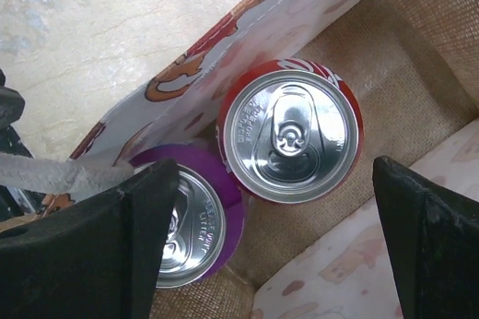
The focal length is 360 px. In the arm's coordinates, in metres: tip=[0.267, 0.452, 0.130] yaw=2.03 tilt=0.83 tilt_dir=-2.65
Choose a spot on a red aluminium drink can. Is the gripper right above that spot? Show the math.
Red aluminium drink can: at (291, 133)
Going straight down, the gripper lands at: (275, 163)
Gap right in the picture ≈ 0.006 m
Gap up in the picture ≈ 0.013 m
Picture right, in the arm's axes = (cos(yaw), sin(yaw)) = (cos(2.03), sin(2.03)) = (-0.443, 0.896)
Picture up, in the arm's axes = (-sin(yaw), cos(yaw)) = (-0.896, -0.443)
Move = gap right · picture right + gap up · picture up = 0.006 · (-0.443, 0.896) + 0.013 · (-0.896, -0.443) = (-0.014, 0.000) m
New position = tip + move = (0.267, 0.452) + (-0.014, 0.000) = (0.253, 0.452) m
Distance to move = √((-0.014)² + 0.000²) = 0.014 m
Lined up (within 0.02 m)? 0.014 < 0.02, so yes
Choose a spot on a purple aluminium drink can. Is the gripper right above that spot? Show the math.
Purple aluminium drink can: at (204, 230)
Going straight down, the gripper lands at: (275, 163)
Gap right in the picture ≈ -0.030 m
Gap up in the picture ≈ -0.029 m
Picture right, in the arm's axes = (cos(yaw), sin(yaw)) = (cos(2.03), sin(2.03)) = (-0.443, 0.896)
Picture up, in the arm's axes = (-sin(yaw), cos(yaw)) = (-0.896, -0.443)
Move = gap right · picture right + gap up · picture up = -0.030 · (-0.443, 0.896) + (-0.029) · (-0.896, -0.443) = (0.039, -0.014) m
New position = tip + move = (0.267, 0.452) + (0.039, -0.014) = (0.306, 0.438) m
Distance to move = √(0.039² + (-0.014)²) = 0.041 m
Lined up (within 0.02 m)? 0.041 ≥ 0.02, so no
